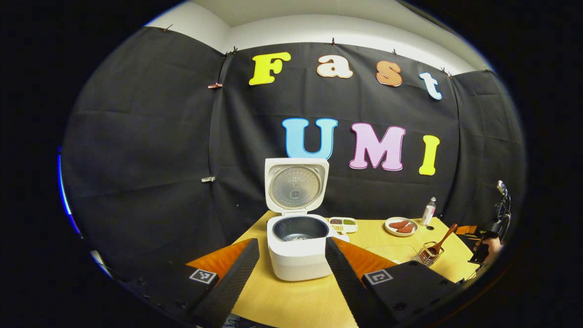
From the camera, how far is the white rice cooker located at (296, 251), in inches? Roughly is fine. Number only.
13
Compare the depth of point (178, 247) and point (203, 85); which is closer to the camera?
point (178, 247)
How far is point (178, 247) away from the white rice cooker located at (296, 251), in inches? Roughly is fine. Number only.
31
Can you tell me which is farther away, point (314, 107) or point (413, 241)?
point (314, 107)
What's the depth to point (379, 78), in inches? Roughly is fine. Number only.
30
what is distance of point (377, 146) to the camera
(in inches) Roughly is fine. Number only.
31
